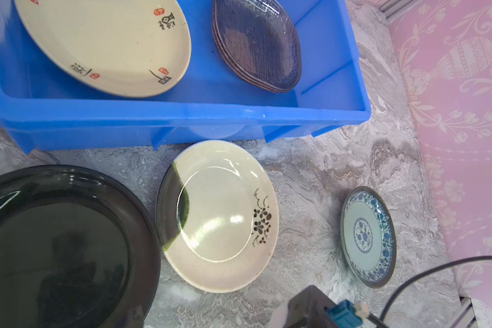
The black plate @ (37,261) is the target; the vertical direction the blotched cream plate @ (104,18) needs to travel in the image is down.
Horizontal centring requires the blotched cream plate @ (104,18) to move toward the right.
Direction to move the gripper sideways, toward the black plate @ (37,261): left.
